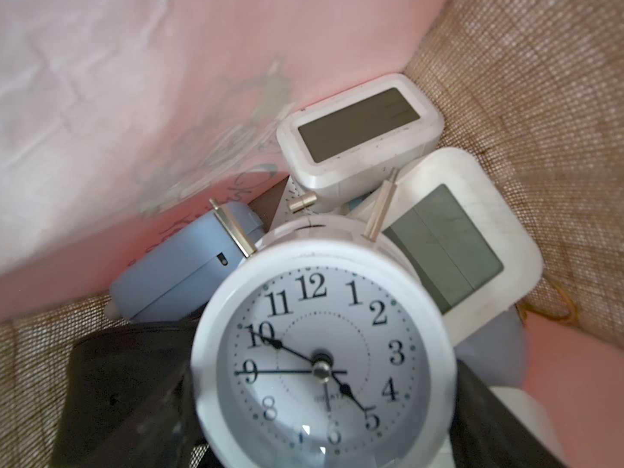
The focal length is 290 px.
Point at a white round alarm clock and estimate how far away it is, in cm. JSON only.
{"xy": [325, 359], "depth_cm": 8.3}
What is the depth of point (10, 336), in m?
0.127
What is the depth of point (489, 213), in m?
0.122
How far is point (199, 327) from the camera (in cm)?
8.0
